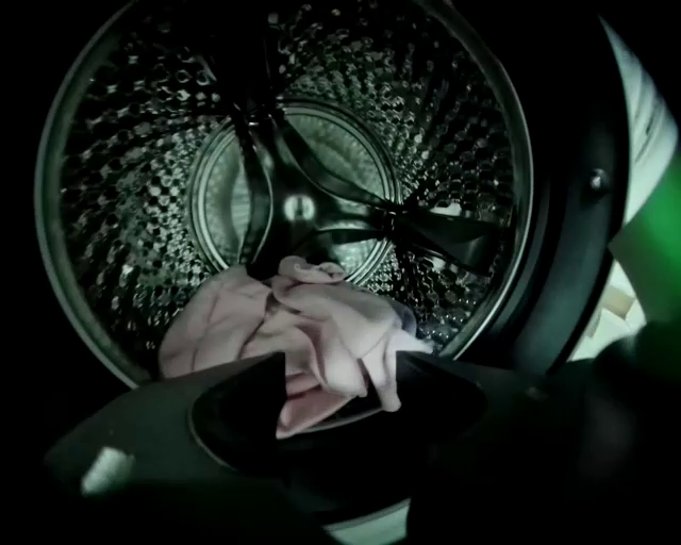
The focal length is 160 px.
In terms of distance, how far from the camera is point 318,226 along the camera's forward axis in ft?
1.334

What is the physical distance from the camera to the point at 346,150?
0.332 metres

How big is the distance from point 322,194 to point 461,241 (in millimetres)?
316

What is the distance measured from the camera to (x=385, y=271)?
42.7 cm

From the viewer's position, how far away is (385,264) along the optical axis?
17.25 inches

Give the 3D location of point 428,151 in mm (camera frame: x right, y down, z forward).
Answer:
(170, -241, 247)

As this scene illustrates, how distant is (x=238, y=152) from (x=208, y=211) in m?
0.150

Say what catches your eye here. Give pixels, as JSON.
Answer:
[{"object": "washing machine drum", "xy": [129, 193]}, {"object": "pink garment", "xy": [288, 320]}]

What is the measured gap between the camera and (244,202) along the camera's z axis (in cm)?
31.2

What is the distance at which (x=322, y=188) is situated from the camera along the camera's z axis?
36.0 cm

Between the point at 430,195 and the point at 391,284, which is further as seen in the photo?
the point at 391,284

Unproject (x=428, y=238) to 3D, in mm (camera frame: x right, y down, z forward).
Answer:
(170, -69, 290)

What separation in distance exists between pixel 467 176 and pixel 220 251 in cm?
52.4

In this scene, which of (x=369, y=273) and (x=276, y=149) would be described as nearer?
(x=276, y=149)

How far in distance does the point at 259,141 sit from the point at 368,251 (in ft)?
1.300

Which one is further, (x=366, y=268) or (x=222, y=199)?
(x=366, y=268)

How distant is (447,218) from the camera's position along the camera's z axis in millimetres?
253

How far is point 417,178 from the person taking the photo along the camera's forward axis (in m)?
0.312
